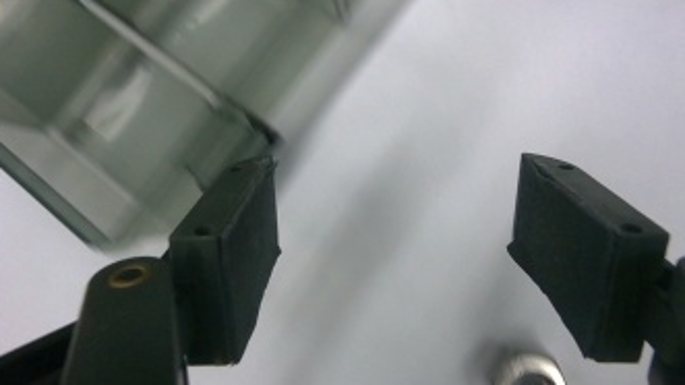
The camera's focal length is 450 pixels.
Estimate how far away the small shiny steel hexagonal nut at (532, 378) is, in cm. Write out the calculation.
True span ~ 2.0 cm
Edge pixels: (495, 378), (563, 378)
Apparent span = 563 - 495 = 68 px
Distance = focal length * true span / apparent span = 450 * 2.0 / 68 = 13.2 cm
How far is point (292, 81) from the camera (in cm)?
15.8
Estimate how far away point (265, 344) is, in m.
0.15
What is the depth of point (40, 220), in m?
0.16
